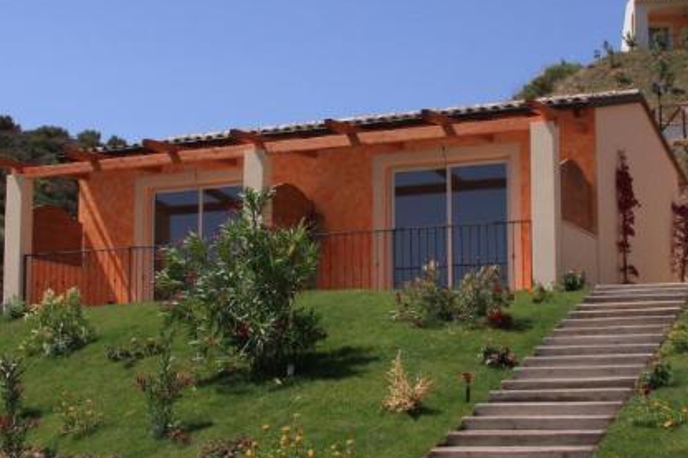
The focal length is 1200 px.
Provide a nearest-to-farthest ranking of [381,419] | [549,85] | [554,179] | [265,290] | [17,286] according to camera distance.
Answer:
1. [381,419]
2. [265,290]
3. [554,179]
4. [17,286]
5. [549,85]

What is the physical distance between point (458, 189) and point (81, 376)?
311 inches

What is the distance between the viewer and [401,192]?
2207 centimetres

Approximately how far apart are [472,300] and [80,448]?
596 cm

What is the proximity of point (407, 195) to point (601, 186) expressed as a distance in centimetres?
348

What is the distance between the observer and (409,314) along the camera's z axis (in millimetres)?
17230

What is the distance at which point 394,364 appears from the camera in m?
14.1

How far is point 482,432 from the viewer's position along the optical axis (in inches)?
497

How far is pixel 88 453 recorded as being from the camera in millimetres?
13819

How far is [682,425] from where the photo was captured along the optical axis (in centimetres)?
1165

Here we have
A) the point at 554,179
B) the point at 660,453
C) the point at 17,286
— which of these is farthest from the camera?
the point at 17,286

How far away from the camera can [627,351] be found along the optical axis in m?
15.0

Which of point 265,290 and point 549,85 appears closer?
point 265,290

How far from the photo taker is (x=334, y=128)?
21341 mm

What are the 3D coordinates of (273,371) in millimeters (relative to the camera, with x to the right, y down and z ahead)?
(-895, 1823, 15307)

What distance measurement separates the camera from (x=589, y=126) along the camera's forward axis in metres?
21.0

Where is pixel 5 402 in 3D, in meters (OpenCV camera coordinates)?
(-4.35, 2.24, 15.49)

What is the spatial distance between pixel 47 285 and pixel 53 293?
2.51 metres

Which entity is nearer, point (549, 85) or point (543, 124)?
point (543, 124)

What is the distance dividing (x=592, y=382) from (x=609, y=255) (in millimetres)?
8542

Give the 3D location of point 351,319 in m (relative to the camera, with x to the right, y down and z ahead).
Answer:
(0.11, 1.34, 17.57)

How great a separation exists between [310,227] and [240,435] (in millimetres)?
9286

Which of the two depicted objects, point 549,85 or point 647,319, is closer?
point 647,319
